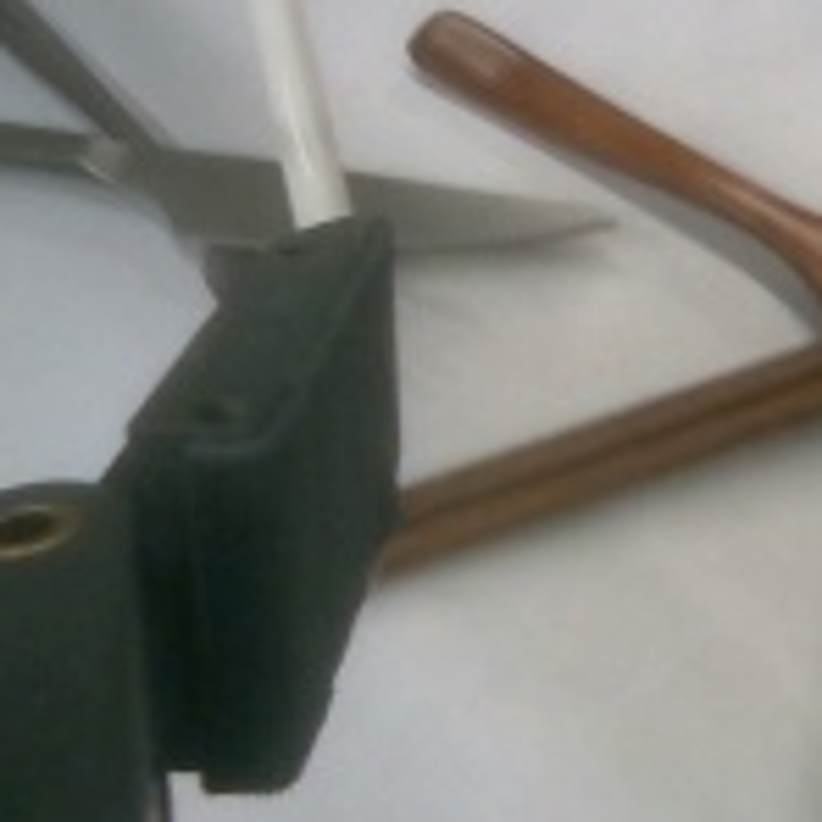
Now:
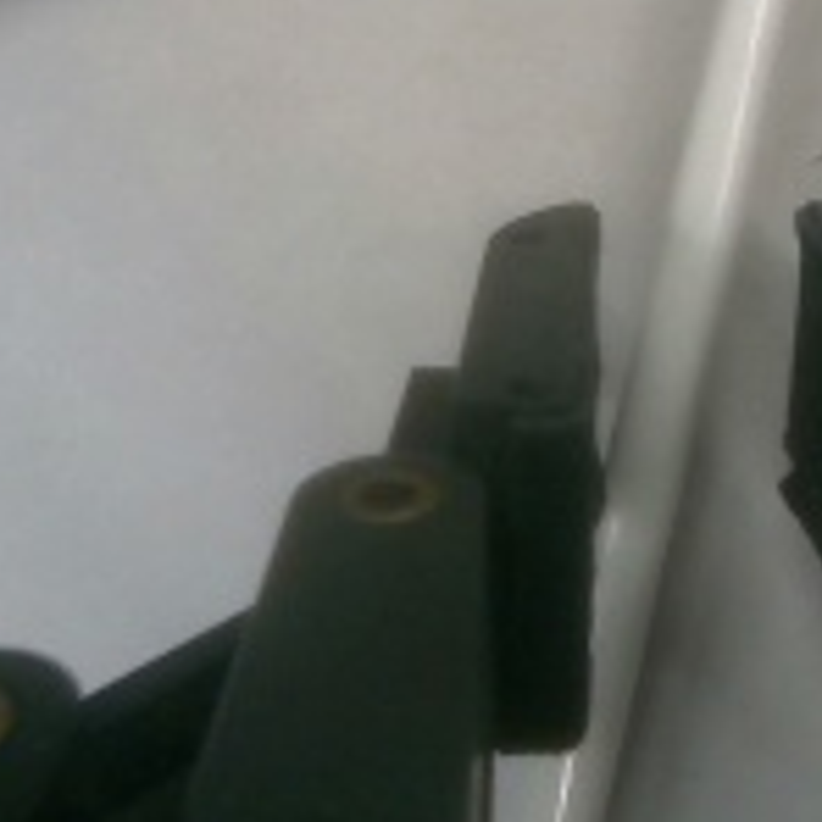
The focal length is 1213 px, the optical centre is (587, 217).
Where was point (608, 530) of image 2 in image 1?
out of view
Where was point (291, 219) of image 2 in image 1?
[590, 771]
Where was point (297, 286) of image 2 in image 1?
[592, 820]
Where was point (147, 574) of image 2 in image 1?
out of view
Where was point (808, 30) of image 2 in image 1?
out of view
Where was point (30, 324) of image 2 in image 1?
out of view
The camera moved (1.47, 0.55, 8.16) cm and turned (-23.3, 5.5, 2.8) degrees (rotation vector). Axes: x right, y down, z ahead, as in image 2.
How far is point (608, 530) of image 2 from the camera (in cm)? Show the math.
Match in image 1: out of view, so can't triangulate
Depth ≈ 11.1 cm
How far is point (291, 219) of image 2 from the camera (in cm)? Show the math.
Match in image 1: (590, 771)
Lens distortion: small
With the camera's turn undone = (590, 771) rotated by (23.3, -5.5, -2.8) degrees = (490, 246)
Disparity in x = 490 - 291 = 199 px
Pixels from centre = 490 - 587 = -97 px
Depth = (focal length · move right - pixels from centre · move ahead) / disparity = (1213 · 1.47 - (-97) · 8.16) / 199 = (1783.11 - (-791.52)) / 199 = 2574.63 / 199 = 12.9 cm
